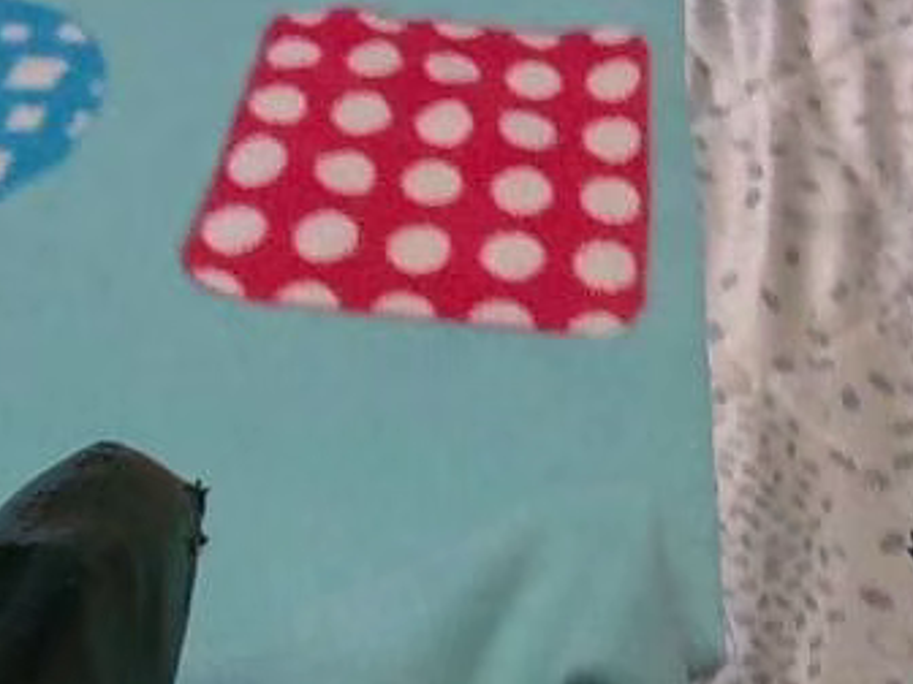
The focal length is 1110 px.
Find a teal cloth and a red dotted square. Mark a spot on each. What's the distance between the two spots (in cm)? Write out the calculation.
Teal cloth: at (457, 625), depth ≈ 23.0 cm
Red dotted square: at (414, 169), depth ≈ 34.8 cm
Difference in the image plane ≈ 12.6 cm
Depth difference = 34.8 - 23.0 = 11.8 cm
Total distance = √(difference in the image plane² + depth difference²) = √(12.6² + 11.8²) = 17.3 cm
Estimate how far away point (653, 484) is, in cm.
28.2
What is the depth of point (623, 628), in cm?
22.8
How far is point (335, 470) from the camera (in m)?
0.279
